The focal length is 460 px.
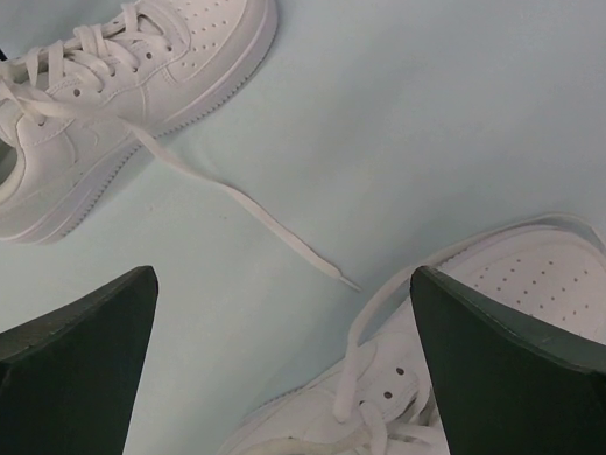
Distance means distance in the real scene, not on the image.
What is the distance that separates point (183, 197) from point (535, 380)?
1.005 ft

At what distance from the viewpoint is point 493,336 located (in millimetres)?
93

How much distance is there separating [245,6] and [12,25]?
0.791 feet

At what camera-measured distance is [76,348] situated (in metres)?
0.092

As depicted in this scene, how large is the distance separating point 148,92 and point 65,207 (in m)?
0.111

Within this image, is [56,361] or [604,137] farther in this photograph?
[604,137]

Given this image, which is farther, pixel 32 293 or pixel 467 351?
pixel 32 293

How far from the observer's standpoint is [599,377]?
64 millimetres

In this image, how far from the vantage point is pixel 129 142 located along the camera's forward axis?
329 millimetres

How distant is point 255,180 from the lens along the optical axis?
0.342 metres

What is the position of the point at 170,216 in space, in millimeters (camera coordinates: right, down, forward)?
(-103, -9, 351)

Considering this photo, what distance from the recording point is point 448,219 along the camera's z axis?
0.316 metres

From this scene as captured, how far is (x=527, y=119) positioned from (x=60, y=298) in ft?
1.235

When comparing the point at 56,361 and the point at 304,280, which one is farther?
the point at 304,280

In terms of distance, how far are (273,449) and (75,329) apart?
0.536ft

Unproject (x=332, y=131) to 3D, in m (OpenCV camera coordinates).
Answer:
(0.022, -0.071, 0.336)

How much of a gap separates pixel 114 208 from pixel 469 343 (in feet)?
1.047

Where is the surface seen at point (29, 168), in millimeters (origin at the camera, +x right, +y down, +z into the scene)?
(-169, -36, 273)

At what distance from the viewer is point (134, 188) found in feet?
1.176

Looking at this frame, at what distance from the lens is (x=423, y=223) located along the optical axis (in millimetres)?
319

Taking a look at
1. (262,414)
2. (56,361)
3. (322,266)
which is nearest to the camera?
(56,361)

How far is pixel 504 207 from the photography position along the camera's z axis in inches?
12.24

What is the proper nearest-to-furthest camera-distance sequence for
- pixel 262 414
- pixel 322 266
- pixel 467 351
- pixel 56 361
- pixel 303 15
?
1. pixel 56 361
2. pixel 467 351
3. pixel 262 414
4. pixel 322 266
5. pixel 303 15
